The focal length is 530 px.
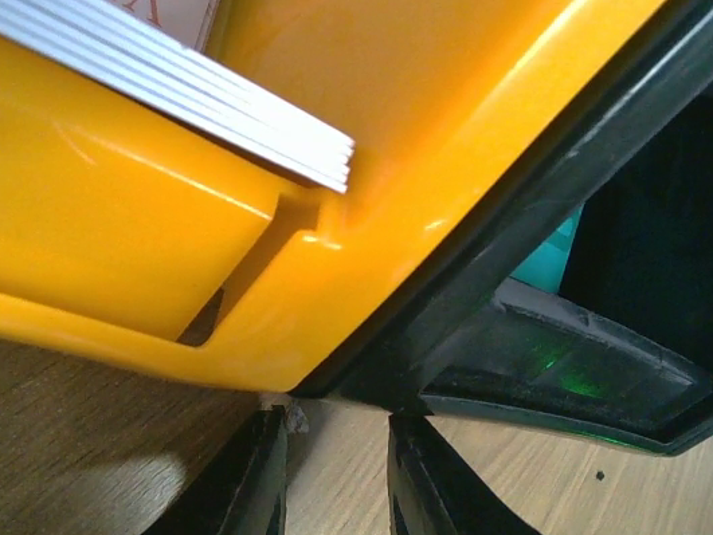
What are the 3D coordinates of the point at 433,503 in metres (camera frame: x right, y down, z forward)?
(0.009, 0.029, 0.066)

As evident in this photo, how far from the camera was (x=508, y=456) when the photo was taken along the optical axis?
5.73 inches

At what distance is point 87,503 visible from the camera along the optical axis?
77mm

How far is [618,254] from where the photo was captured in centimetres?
14.5

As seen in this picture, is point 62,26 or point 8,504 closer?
point 62,26

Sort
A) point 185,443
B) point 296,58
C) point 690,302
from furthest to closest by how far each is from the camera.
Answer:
point 690,302, point 185,443, point 296,58

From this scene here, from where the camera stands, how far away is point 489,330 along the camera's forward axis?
7.2cm

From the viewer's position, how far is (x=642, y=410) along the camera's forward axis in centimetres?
11.3

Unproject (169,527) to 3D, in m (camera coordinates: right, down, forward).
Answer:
(-0.020, 0.029, 0.057)

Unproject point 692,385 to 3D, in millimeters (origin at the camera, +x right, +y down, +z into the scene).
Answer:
(69, 24, 112)

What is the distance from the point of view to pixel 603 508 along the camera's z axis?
17.7 cm

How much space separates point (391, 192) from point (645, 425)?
0.10 meters

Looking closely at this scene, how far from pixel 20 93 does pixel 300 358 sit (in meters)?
0.04

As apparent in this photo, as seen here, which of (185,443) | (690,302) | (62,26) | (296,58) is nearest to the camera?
(62,26)

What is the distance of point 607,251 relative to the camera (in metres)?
0.15

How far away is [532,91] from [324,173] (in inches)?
0.79

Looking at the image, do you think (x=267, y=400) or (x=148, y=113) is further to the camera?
(x=267, y=400)

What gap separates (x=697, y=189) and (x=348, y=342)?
0.12 meters

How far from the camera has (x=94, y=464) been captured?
7.9cm

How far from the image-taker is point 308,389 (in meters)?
0.07

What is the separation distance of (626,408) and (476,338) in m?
0.06

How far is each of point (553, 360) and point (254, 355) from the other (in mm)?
50

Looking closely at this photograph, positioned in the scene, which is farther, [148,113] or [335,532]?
[335,532]
